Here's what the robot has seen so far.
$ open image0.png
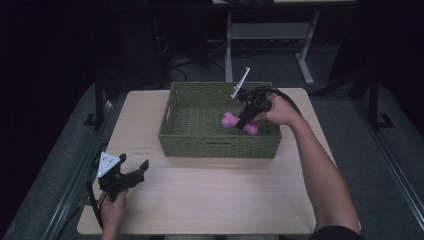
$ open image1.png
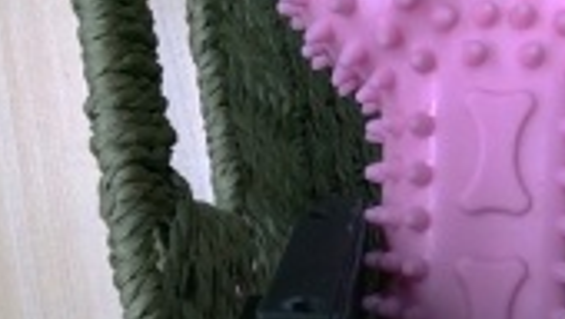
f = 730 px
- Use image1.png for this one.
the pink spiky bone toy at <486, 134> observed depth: 7.9cm
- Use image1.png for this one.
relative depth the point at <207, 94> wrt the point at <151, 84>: 3.9cm
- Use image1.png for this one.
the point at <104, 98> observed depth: 11.7cm
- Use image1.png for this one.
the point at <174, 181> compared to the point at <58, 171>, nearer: the point at <174, 181>
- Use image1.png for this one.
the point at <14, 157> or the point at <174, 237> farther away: the point at <14, 157>
